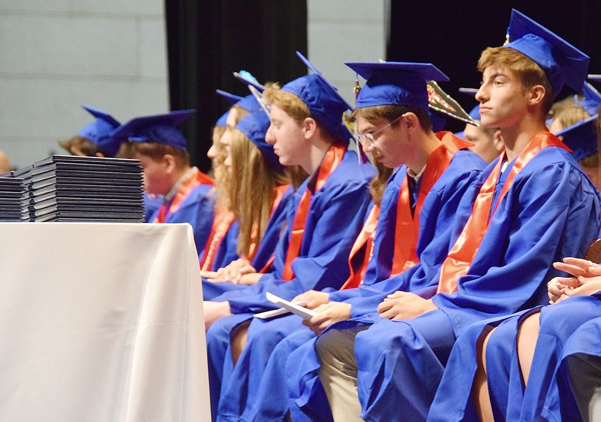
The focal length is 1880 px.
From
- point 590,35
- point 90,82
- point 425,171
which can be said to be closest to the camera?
point 425,171

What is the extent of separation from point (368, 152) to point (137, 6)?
23.8ft

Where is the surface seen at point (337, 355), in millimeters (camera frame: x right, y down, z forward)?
(120, 462, 6023)

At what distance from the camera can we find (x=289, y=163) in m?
8.32

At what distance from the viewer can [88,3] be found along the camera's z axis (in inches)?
562

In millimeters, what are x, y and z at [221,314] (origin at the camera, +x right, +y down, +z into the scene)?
(-324, 422, 7691)

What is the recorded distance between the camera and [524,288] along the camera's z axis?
5.56m

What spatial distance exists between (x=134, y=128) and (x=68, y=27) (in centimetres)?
365

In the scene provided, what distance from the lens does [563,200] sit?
5566mm

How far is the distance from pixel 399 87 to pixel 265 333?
104 centimetres

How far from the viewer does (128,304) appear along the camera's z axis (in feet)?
15.5

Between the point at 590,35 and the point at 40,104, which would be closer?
the point at 590,35

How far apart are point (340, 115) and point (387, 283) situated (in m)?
1.78

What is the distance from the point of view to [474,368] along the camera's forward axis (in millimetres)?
5121

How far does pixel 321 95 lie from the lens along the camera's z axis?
823cm

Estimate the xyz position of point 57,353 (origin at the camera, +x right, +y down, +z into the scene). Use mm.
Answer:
(-593, 348, 4574)

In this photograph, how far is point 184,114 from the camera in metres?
10.7

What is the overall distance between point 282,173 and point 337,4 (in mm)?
3701

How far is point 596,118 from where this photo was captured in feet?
22.2

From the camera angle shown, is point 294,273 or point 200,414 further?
point 294,273

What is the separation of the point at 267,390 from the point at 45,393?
6.93ft

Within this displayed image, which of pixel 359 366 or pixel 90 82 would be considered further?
pixel 90 82

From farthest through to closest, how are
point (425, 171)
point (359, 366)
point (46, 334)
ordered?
point (425, 171) → point (359, 366) → point (46, 334)
